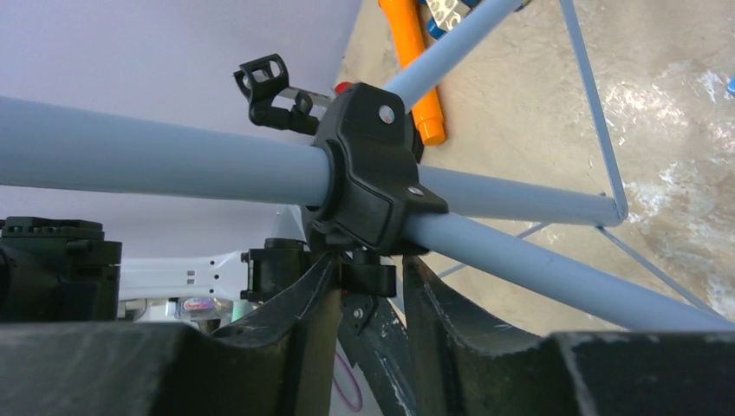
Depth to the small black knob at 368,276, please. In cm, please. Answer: The depth is 11.9 centimetres.
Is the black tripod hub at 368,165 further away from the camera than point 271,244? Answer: no
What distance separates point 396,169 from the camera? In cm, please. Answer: I'd estimate 11.2 centimetres.
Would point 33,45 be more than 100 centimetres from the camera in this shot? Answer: no
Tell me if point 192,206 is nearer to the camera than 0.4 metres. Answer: no
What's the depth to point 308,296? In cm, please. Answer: The camera is 9.5 centimetres from point 308,296.
